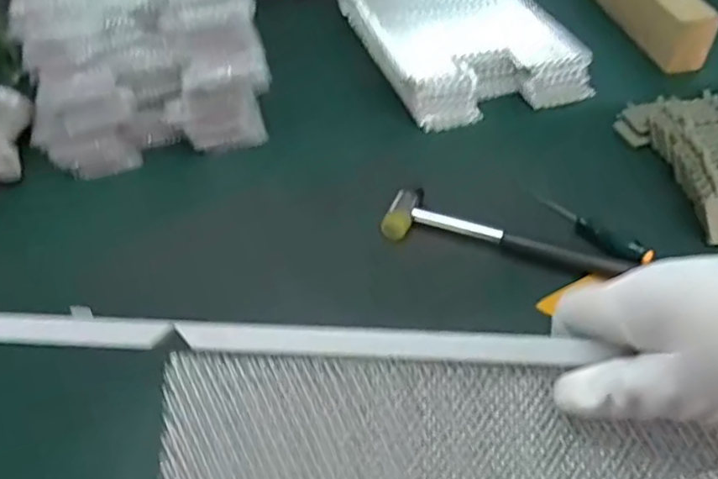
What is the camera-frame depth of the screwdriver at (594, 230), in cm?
58.7
